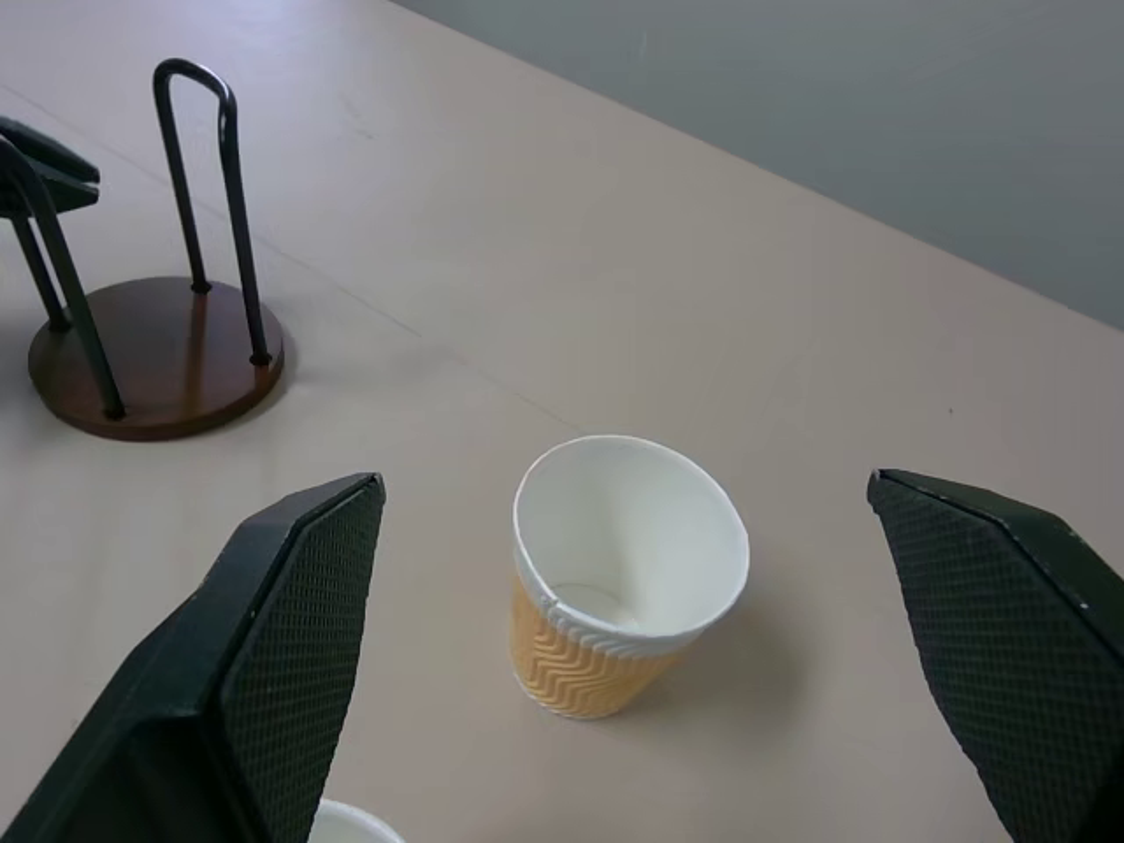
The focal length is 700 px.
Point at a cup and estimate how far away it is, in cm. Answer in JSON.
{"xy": [629, 536], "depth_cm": 26.5}
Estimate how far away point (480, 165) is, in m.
0.53
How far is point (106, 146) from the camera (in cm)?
45.5
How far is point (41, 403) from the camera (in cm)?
30.9
